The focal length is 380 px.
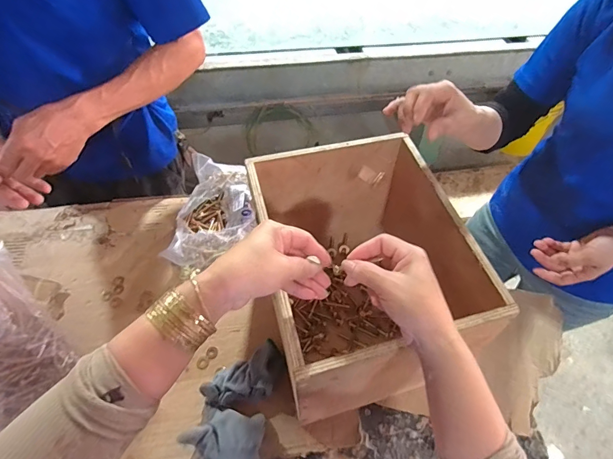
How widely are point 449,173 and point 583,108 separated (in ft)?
4.739

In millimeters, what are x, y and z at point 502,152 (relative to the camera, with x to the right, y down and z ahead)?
(1144, -453, 2091)

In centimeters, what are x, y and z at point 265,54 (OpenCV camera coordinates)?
(-15.2, -66.7, 142.0)

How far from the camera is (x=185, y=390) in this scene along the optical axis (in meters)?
0.608

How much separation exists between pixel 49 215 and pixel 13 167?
10.24 inches

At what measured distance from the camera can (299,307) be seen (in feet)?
2.182

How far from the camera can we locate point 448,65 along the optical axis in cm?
159.0

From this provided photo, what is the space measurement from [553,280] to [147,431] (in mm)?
660

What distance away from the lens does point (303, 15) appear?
1.754 meters

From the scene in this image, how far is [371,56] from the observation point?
1.470 meters

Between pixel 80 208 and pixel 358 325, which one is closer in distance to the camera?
pixel 358 325

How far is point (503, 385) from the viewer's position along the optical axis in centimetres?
59.7

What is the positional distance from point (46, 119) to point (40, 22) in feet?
0.485

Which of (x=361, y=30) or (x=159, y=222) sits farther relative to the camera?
(x=361, y=30)

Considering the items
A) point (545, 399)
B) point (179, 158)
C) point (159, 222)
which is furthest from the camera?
point (545, 399)

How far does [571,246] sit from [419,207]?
0.265 m

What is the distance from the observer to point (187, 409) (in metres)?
0.594

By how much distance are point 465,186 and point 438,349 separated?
1689 millimetres

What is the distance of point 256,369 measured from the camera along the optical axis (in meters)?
0.583

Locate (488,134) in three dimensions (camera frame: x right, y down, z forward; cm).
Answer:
(32.0, -16.7, 63.0)

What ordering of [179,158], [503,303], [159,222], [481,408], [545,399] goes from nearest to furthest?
[481,408]
[503,303]
[159,222]
[179,158]
[545,399]

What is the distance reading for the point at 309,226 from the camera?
72.4cm

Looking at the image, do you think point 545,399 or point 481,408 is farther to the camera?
point 545,399
